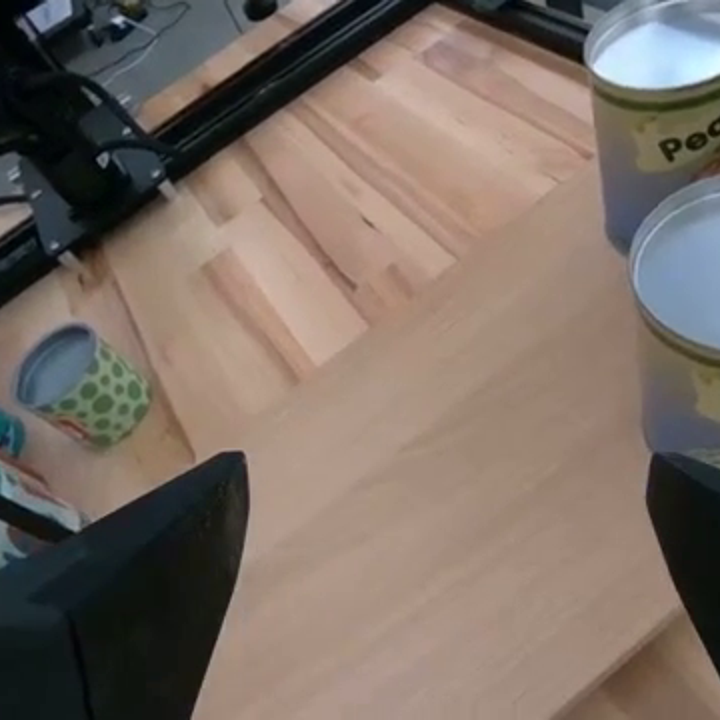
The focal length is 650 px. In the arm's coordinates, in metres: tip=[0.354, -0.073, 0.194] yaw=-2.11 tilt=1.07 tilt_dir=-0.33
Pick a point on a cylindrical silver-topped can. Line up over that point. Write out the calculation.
Cylindrical silver-topped can: pixel (675, 51)
Going straight down, the gripper lands at: (585, 680)
Gap right in the picture: about 0.082 m
Gap up in the picture: about 0.191 m
Picture right, in the arm's axes = (cos(yaw), sin(yaw)) = (cos(-2.11), sin(-2.11)) = (-0.513, -0.858)
Picture up, in the arm's axes = (-sin(yaw), cos(yaw)) = (0.858, -0.513)
Move = gap right * picture right + gap up * picture up = 0.082 * (-0.513, -0.858) + 0.191 * (0.858, -0.513) = (0.122, -0.168) m
Goal = tip + move = (0.354, -0.073) + (0.122, -0.168) = (0.476, -0.241) m
Length of the move = sqrt(0.122^2 + (-0.168)^2) = 0.208 m
Lined up before the move (within 0.02 m)? 0.208 >= 0.02, so no
